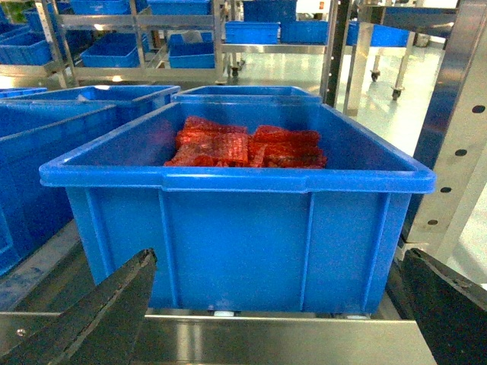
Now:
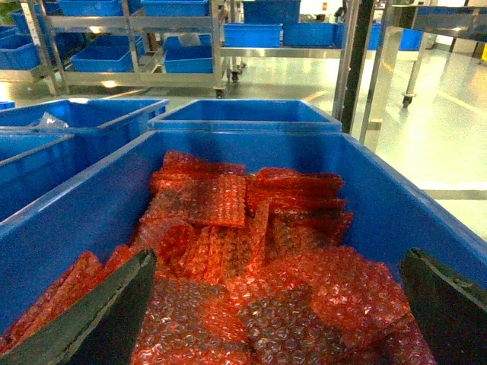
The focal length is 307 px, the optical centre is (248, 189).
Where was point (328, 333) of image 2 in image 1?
hidden
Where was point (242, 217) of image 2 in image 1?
[245, 156]
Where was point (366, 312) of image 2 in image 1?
hidden
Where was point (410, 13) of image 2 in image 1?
[379, 12]
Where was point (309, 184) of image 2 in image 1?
[295, 138]
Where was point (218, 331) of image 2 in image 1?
hidden
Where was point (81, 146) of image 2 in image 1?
[119, 114]
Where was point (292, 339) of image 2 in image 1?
hidden
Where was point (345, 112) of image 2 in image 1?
[329, 93]
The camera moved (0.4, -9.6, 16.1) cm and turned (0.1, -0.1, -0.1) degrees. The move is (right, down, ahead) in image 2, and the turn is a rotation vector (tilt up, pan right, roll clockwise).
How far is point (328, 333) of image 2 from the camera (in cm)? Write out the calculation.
Match in image 1: hidden, so can't triangulate
Depth ≈ 23.0 cm
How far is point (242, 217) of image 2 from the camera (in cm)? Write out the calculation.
Match in image 1: (245, 156)
Lens distortion: small
Without the rotation = (245, 156) rotated by (-0.1, 0.1, 0.1) degrees = (246, 157)
Parallax in y = 157 − 217 = -60 px
Pixels from centre = 157 − 189 = -32 px
Depth = (focal length × move down − pixels from centre × move ahead) ÷ parallax = (307 × (-9.6) − (-32) × 16.1) ÷ (-60) = (-2947.2 − (-515.2)) ÷ (-60) = -2432 ÷ (-60) = 40.5 cm
